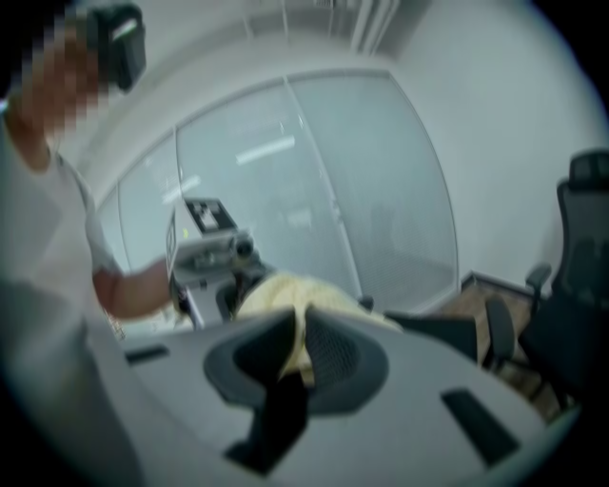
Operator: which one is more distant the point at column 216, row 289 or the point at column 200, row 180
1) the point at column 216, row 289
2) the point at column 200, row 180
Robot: 2
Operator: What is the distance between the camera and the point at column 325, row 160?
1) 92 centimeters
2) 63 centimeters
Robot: 1
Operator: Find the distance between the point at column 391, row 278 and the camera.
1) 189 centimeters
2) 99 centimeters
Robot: 2
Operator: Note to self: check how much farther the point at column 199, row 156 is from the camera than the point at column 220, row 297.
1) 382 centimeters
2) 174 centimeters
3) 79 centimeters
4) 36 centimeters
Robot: 3
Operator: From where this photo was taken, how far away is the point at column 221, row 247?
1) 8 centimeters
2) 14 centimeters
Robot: 2
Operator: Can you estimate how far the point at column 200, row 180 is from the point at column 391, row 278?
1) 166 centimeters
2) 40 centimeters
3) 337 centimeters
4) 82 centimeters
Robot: 1
